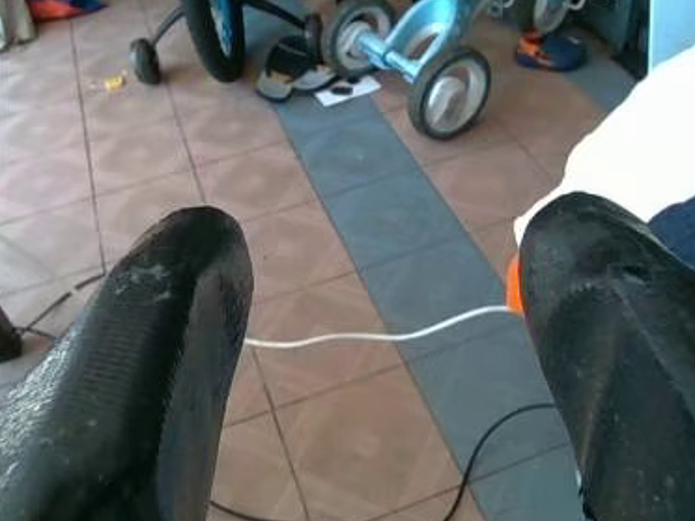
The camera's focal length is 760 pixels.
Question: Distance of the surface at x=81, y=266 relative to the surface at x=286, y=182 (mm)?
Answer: 381 mm

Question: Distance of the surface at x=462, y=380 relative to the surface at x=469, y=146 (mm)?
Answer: 508 mm

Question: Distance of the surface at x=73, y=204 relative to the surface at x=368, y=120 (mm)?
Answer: 577 mm

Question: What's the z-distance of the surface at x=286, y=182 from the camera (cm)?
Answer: 138.5 cm

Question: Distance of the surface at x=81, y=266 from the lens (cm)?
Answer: 128.9 cm

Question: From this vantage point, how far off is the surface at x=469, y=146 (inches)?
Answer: 55.1 in

